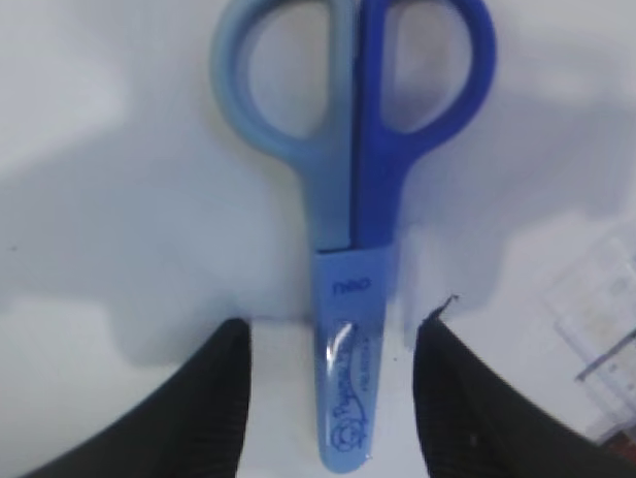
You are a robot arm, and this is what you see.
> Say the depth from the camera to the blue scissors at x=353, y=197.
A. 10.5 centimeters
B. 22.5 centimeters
A
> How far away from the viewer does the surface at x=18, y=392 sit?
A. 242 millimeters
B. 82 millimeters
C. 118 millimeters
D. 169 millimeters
C
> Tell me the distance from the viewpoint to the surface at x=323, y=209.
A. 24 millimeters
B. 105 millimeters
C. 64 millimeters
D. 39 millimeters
B
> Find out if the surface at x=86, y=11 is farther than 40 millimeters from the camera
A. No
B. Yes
B
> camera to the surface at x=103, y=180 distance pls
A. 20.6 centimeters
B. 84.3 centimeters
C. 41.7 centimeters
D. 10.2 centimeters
D
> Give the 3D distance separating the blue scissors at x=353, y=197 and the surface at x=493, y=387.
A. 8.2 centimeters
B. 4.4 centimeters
B
